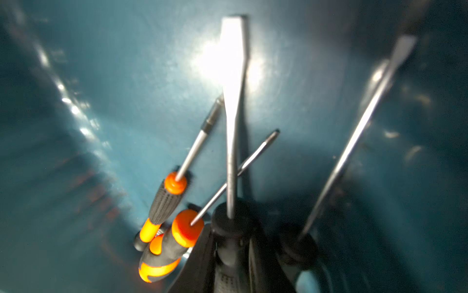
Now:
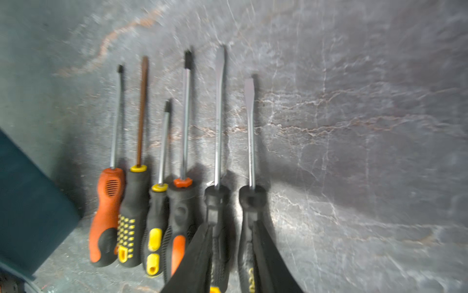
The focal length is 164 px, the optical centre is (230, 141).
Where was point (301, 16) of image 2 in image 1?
out of view
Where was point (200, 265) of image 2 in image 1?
on the gripper
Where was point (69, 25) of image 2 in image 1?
out of view
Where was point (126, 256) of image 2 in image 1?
out of view
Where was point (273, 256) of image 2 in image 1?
on the gripper
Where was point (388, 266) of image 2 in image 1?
out of view
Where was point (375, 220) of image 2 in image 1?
out of view
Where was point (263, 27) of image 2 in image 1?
out of view
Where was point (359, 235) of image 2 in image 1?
out of view
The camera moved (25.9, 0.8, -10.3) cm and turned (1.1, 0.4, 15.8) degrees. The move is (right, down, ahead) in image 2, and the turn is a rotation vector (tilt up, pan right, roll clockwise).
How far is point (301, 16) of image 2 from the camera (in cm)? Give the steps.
Same point in image 1: out of view, so can't triangulate
Depth by eye ≈ 10.6 cm
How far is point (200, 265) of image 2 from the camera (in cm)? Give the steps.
Same point in image 1: it moves with the camera, so can't triangulate
Depth by eye ≈ 7.4 cm
